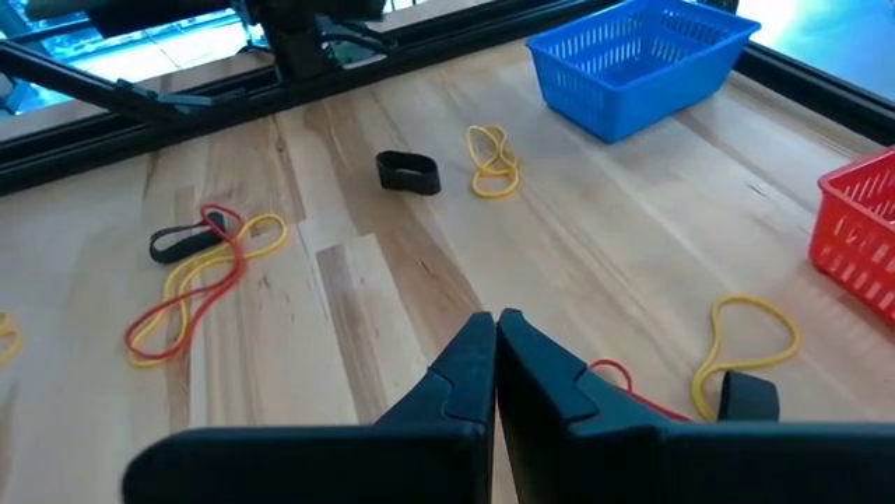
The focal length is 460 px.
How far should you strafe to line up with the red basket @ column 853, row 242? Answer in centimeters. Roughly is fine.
right by 20 centimeters
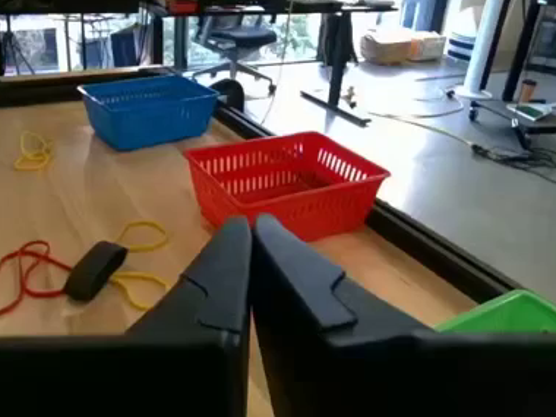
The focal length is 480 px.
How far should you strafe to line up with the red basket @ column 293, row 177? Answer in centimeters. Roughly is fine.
right by 8 centimeters
